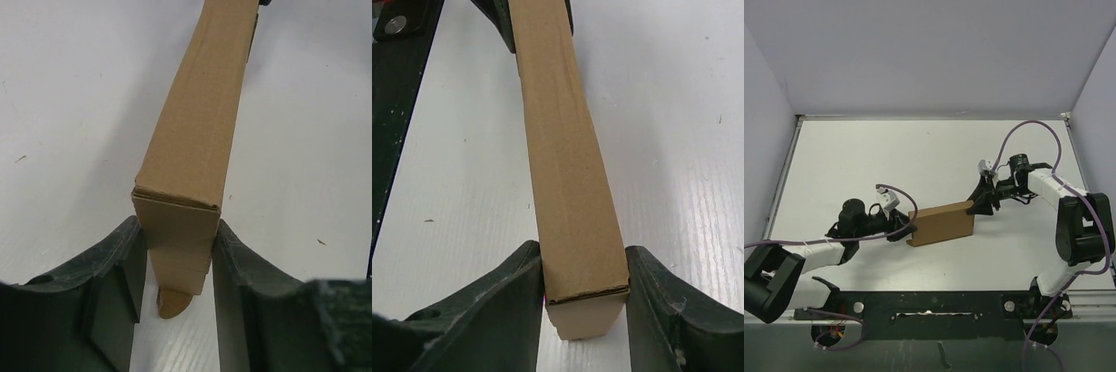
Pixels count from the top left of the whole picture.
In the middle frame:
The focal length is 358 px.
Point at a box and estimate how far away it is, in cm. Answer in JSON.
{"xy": [567, 176], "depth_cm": 14.1}
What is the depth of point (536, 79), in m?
0.163
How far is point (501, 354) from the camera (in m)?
0.073
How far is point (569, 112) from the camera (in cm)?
15.5
